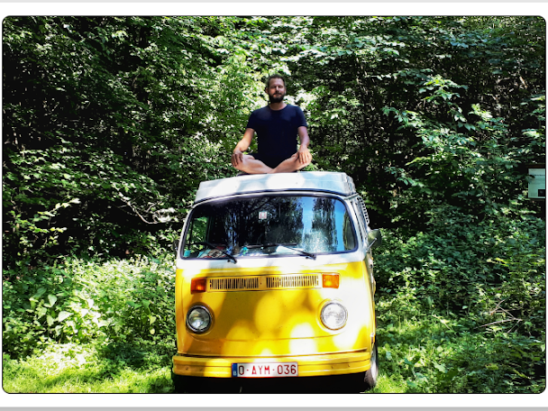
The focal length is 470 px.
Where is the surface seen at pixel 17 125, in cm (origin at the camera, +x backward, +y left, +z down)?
(-636, 348, -108)

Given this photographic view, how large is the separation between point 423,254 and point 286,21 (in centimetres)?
406

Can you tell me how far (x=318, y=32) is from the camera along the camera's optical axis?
7.54 m

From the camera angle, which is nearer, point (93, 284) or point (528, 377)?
point (528, 377)

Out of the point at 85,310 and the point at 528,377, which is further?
the point at 85,310

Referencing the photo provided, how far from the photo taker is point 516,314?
16.5ft

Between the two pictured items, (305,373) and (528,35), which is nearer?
(305,373)

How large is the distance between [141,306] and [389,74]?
554 centimetres

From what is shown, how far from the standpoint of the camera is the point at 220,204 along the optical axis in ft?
13.1

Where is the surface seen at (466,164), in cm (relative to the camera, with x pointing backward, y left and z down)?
(-745, -306, -65)

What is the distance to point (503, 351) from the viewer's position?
172 inches

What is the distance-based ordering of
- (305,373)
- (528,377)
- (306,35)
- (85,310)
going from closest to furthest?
(305,373) → (528,377) → (85,310) → (306,35)

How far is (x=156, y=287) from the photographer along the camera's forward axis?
6.12 metres

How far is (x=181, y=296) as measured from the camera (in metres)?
3.55

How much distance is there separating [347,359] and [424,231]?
495 centimetres

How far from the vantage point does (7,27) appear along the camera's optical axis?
17.1 feet

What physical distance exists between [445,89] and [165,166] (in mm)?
4920

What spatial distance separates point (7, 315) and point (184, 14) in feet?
12.8

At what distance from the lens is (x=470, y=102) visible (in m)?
7.52

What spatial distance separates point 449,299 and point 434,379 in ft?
7.85

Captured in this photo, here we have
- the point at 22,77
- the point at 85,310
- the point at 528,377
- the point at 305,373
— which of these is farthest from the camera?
the point at 22,77

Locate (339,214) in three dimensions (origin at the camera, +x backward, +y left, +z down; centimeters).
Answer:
(-381, -53, 7)

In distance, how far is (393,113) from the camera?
839 cm
